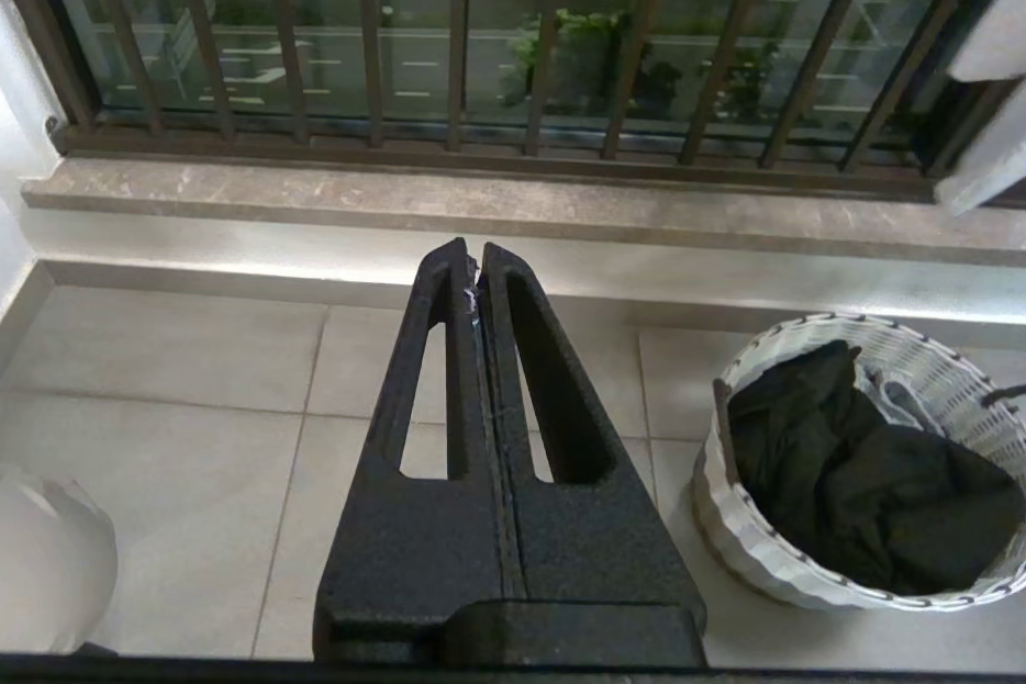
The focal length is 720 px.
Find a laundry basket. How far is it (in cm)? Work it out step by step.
Pixel: (972, 411)
Edges: (826, 609), (938, 342)
Span in the image = sqrt((938 - 826)^2 + (609 - 342)^2) = 290 px
Physical span: about 37.5 cm
Depth = focal length * physical span / span in the image = 720 * 37.5 / 290 = 93.1 cm
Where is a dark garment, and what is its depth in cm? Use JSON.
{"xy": [879, 495], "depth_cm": 83.7}
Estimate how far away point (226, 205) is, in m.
1.208
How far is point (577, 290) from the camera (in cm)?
131.9
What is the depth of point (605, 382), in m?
1.291
